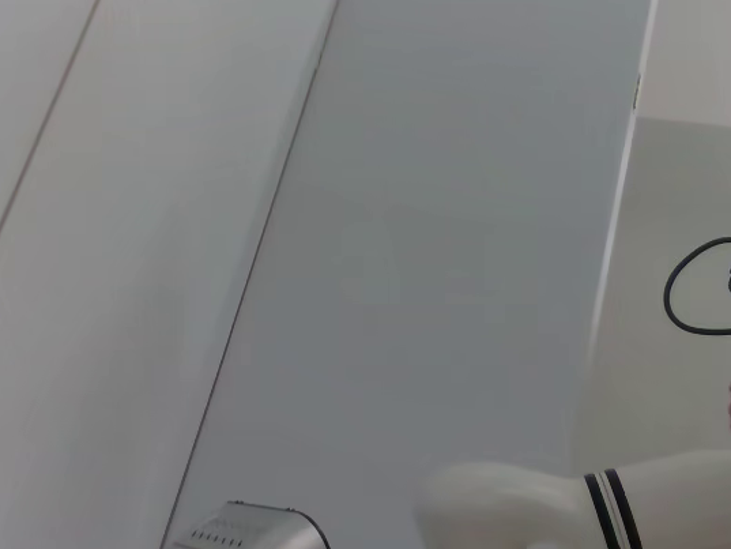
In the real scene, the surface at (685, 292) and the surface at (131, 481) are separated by 1354 mm, point to point.
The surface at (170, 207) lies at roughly 768 mm from the camera.
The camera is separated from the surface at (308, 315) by 911 mm.
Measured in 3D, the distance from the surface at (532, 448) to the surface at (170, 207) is 416 mm.
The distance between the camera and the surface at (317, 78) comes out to 1004 mm.
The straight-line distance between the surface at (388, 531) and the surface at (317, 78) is 530 mm.
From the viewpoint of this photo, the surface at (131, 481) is 786 mm away.
